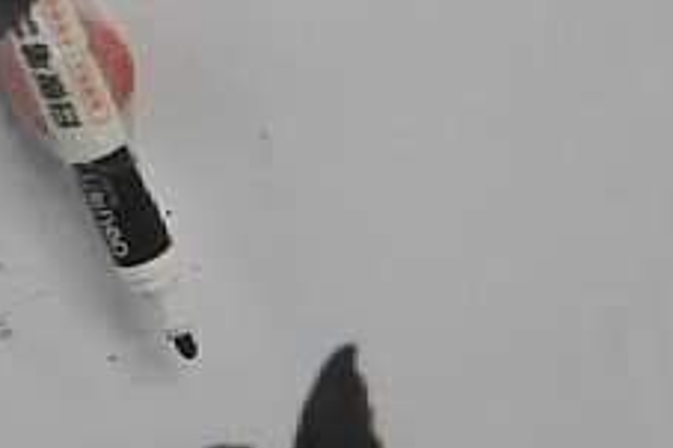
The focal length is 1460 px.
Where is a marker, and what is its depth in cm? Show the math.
Pixel: (63, 51)
Endpoints: (12, 106), (126, 49)
Size in the image = √((126 - 12)² + (106 - 49)²) = 127 px
Actual size ≈ 2.8 cm
Depth = focal length · actual size / size in the image = 1460 · 2.8 / 127 = 32.2 cm
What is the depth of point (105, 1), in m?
0.336
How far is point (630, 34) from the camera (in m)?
0.353
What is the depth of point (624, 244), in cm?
37.3
